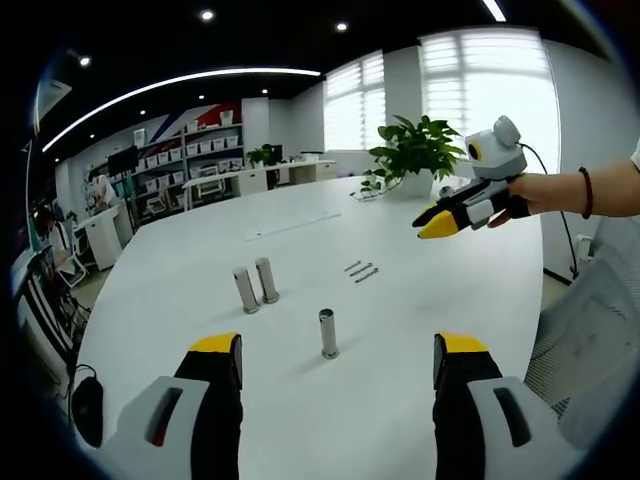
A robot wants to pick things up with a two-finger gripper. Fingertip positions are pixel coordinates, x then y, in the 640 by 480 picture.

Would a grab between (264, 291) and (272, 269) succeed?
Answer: Yes

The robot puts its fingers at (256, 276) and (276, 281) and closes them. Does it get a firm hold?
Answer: Yes

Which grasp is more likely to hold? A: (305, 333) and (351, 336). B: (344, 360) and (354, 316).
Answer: A

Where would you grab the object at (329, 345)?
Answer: [[313, 336], [343, 333]]

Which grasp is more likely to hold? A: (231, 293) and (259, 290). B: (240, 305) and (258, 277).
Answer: A

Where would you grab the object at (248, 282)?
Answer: [[232, 289], [257, 290]]

